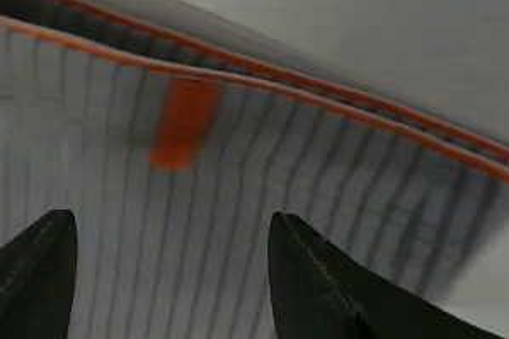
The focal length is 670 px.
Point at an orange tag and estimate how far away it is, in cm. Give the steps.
Location: (181, 123)
Opposite edges: (159, 116), (205, 132)
Span in pixels = sqrt((205 - 159)^2 + (132 - 116)^2) = 49 px
Actual span: about 1.3 cm
Distance = focal length * actual span / span in pixels = 670 * 1.3 / 49 = 17.8 cm
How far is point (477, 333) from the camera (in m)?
0.082
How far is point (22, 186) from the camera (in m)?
0.209
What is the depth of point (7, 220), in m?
0.217
